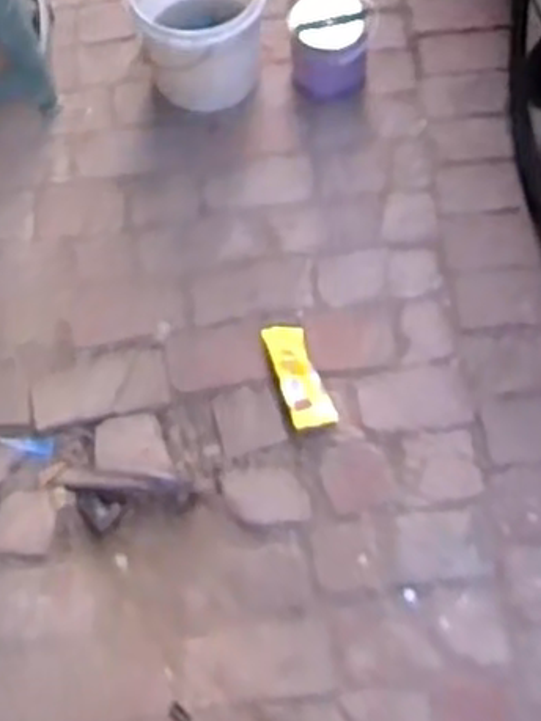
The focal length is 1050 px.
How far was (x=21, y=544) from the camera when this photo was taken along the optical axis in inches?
70.02

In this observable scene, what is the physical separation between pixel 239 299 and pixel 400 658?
2.210 feet

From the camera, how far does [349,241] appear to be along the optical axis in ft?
6.403

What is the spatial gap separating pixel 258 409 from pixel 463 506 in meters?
0.376

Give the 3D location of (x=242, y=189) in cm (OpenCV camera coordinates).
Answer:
(-5.4, -33.5, 202.9)

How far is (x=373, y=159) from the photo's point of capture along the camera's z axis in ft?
6.769

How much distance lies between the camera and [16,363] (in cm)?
191.0

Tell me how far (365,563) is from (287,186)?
72.0 centimetres

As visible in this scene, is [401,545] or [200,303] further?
[200,303]

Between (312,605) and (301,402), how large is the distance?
0.330 meters

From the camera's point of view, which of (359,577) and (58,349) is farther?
(58,349)

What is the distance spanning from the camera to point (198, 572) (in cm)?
175.8

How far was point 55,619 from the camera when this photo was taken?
5.676 ft

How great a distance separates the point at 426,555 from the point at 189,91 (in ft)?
3.279

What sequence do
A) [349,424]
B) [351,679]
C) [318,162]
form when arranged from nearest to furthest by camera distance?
1. [351,679]
2. [349,424]
3. [318,162]

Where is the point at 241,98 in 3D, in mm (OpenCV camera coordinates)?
(-58, -527, 2066)

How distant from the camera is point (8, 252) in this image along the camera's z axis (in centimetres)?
202.1

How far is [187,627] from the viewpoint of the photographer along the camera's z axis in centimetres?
172.3

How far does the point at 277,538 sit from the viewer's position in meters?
1.761

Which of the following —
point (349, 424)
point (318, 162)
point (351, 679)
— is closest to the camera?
point (351, 679)

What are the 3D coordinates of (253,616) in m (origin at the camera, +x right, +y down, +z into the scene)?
(-0.026, 0.393, 1.711)

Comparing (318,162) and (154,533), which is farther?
(318,162)

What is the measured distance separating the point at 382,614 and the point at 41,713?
0.537 m
